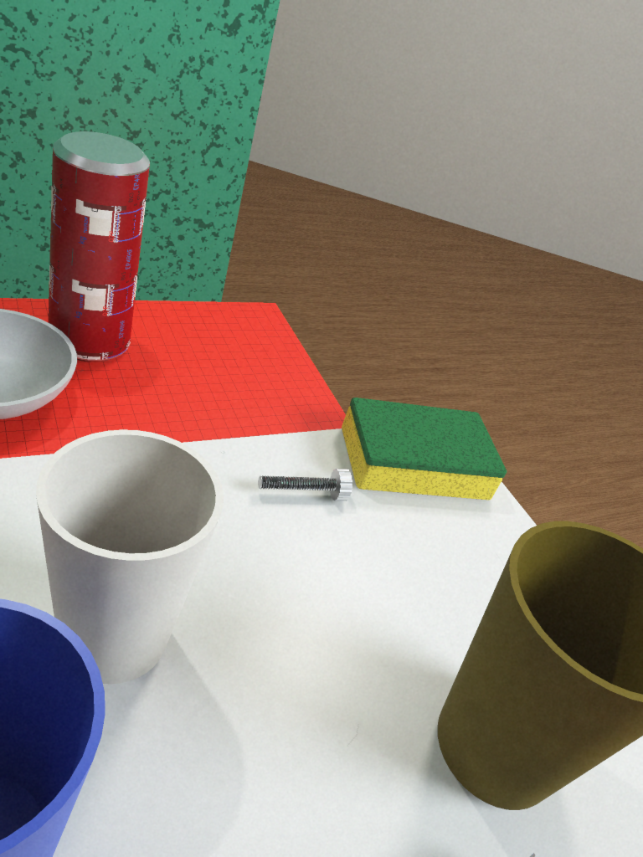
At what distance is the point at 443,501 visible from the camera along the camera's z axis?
45.2 centimetres

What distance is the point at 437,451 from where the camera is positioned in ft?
1.460

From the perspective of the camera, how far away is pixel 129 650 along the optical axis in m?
0.286

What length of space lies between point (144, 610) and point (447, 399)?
5.409 feet

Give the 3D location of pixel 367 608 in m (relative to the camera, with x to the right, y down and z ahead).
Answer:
(0.024, 0.094, 0.370)

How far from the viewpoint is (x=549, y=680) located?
245 millimetres

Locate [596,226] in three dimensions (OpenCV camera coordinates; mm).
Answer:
(1093, -803, 2836)

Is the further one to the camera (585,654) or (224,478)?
(224,478)

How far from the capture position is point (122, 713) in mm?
295

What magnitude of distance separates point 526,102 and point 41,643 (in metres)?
2.816

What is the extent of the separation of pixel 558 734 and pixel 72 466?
0.677 feet

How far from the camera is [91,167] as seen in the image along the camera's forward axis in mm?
387

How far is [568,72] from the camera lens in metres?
2.527

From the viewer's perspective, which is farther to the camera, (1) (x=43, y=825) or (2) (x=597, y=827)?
(2) (x=597, y=827)

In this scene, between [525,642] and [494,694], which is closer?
[525,642]

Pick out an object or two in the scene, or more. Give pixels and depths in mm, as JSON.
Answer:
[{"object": "cup", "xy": [532, 688], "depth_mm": 253}]

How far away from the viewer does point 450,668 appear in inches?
13.98

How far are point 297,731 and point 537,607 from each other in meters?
0.118
